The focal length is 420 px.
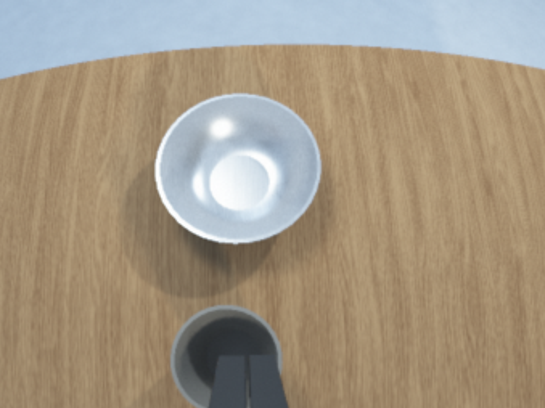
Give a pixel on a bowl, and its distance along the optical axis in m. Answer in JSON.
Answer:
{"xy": [238, 167], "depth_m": 0.431}

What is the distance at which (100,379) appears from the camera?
1.180 feet

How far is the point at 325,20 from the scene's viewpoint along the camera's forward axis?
1.309 m

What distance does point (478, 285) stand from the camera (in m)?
0.402

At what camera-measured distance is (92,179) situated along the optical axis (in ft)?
1.405

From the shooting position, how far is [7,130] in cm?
44.9

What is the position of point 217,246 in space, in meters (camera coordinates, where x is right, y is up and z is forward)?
(-0.053, -0.041, 0.407)

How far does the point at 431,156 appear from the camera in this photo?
44.8cm

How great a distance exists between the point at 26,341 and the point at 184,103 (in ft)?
1.021

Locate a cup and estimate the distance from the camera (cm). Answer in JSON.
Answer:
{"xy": [216, 341], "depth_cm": 37.3}

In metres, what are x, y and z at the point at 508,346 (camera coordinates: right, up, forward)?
(0.254, -0.142, 0.381)

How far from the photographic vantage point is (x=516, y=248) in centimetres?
41.7

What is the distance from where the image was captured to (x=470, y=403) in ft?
1.184
